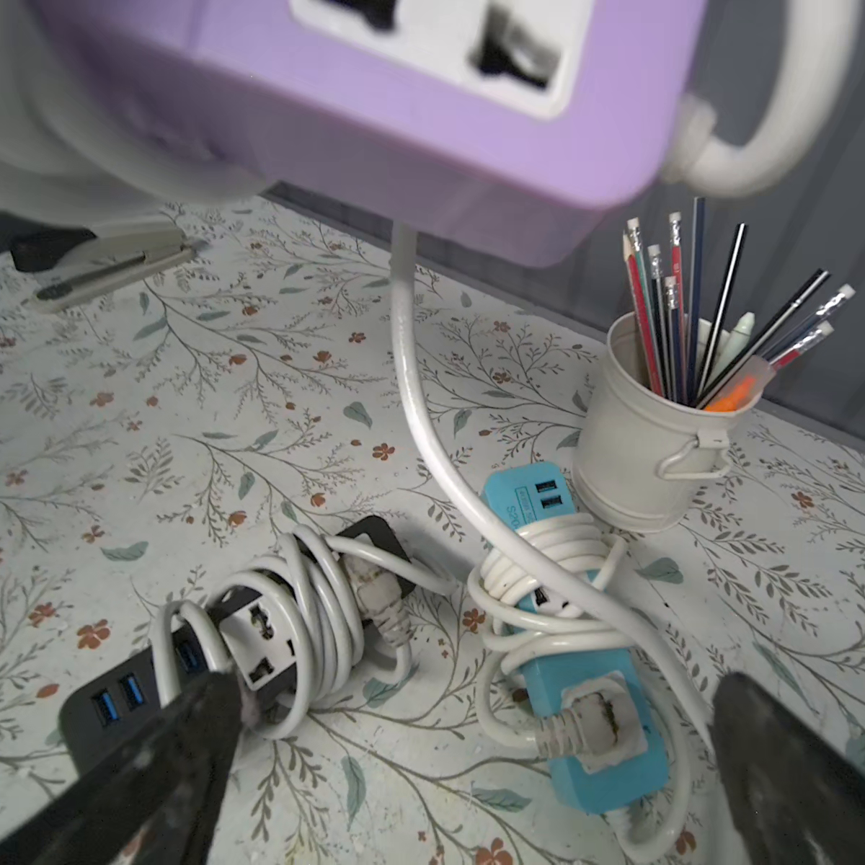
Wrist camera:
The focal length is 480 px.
Is the gripper more to the left than the black power strip at pixel <111, 711> is?
no

Would you need to slide right to line up with the blue power strip at pixel <590, 773>?
yes

Which way in the onboard image, up or down, gets the tool pointing at the blue power strip at pixel <590, 773>?
down

